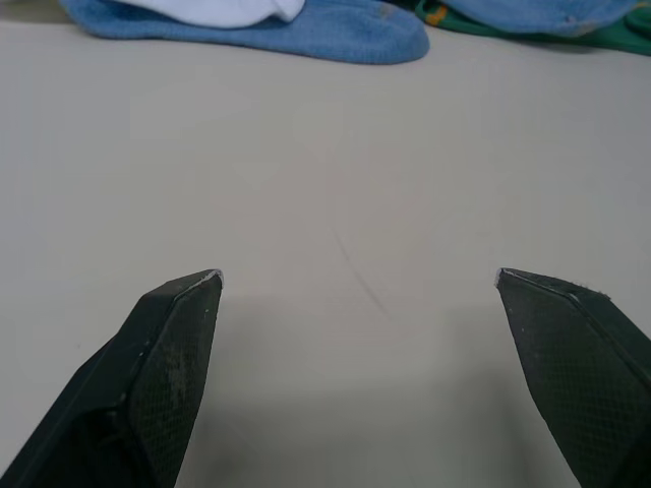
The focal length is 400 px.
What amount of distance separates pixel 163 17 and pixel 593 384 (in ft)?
0.913

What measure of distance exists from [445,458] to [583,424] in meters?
0.036

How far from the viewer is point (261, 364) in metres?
0.104

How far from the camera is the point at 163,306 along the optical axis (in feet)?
0.232

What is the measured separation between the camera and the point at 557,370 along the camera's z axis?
7.6 centimetres

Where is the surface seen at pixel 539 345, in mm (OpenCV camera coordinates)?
(44, 21, 82)

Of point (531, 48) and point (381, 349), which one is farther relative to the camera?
point (531, 48)

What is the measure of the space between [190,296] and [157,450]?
0.091 ft

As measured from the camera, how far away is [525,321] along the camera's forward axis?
8.8 centimetres

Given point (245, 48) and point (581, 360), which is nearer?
point (581, 360)

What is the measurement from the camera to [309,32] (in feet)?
0.818

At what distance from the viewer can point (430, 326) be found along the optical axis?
11.7 cm

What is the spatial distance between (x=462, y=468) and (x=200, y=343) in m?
0.066

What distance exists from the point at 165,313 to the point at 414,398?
0.067m

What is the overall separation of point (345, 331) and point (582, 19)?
0.974ft

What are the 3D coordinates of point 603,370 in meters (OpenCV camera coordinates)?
(0.046, 0.021, 0.065)

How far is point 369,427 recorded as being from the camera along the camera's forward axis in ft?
0.323

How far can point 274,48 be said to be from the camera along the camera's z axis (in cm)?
24.5

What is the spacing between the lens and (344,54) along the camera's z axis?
24.1 cm

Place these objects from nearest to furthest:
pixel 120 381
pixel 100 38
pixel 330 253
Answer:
1. pixel 120 381
2. pixel 330 253
3. pixel 100 38

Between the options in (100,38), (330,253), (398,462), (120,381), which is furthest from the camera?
(100,38)

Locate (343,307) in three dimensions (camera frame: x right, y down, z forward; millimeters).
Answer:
(6, 19, 121)

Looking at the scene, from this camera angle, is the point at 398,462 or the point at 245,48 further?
the point at 245,48
